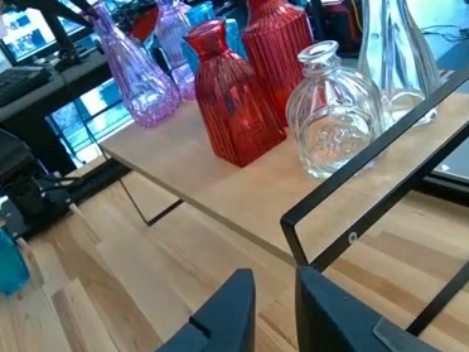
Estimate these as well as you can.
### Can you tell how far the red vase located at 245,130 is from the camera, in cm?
That's 33.9cm.

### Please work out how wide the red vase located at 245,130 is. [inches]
That'd be about 2.1in.

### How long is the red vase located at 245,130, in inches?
It comes to about 4.5in.

